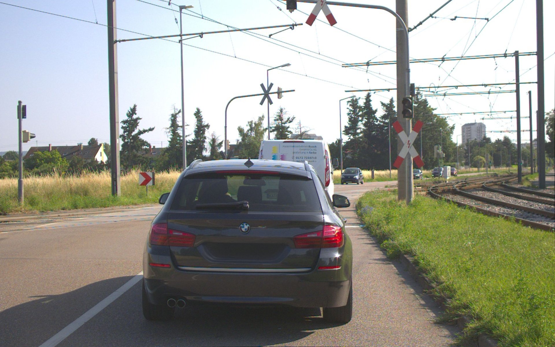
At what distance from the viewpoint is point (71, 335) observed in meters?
8.25

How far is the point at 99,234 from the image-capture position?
18.6 meters

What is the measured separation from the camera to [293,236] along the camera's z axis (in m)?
7.91

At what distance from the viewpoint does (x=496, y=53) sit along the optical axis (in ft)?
183

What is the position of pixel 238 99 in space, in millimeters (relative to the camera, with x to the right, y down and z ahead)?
(-2086, -3982, 56148)

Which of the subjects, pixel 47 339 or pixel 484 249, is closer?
pixel 47 339

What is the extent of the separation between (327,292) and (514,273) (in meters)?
3.20

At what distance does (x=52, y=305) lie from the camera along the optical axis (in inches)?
390

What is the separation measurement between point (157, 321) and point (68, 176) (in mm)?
28332

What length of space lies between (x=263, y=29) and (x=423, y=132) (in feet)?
30.2

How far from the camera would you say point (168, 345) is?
7.92 m

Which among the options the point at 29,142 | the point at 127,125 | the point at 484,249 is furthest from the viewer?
the point at 127,125

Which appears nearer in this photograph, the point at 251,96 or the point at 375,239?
the point at 375,239

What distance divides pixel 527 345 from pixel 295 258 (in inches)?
74.3

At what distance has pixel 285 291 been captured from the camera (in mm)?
7802

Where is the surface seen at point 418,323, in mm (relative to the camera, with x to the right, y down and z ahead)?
(1323, 1403, 9146)

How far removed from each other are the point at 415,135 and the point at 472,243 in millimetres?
12281

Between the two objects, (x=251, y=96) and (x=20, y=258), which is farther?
(x=251, y=96)

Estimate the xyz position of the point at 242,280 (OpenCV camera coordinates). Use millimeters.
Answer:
(-264, 863, 7798)

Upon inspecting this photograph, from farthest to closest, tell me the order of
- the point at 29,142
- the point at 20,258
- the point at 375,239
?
the point at 29,142 → the point at 375,239 → the point at 20,258

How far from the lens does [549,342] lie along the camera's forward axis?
6.89 m

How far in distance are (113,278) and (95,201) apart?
68.3 feet

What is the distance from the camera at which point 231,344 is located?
7956 mm
